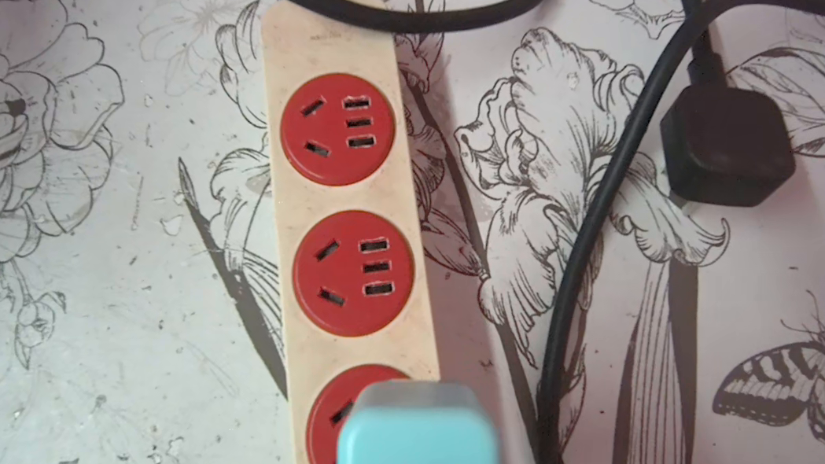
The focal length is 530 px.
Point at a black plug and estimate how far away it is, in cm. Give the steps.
Pixel: (725, 138)
Endpoints: (727, 86), (727, 205)
Span in the image = 205 - 86 = 119 px
Actual span ≈ 3.8 cm
Depth = focal length × actual span / span in the image = 530 × 3.8 / 119 = 16.9 cm
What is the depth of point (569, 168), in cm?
20.6
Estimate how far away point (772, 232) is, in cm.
20.5
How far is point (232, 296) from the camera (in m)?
0.189
